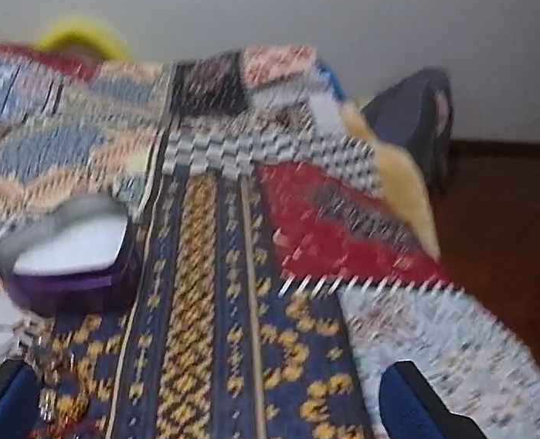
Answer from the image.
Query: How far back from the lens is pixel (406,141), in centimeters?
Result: 139.9 centimeters.
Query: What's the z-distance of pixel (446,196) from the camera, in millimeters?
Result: 1598 millimeters.
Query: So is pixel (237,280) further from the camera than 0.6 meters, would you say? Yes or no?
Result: No.
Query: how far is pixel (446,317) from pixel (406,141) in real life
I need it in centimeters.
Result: 119.7 centimeters.
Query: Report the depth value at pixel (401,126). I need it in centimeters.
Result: 142.2 centimeters.
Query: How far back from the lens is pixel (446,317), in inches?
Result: 11.0 inches.
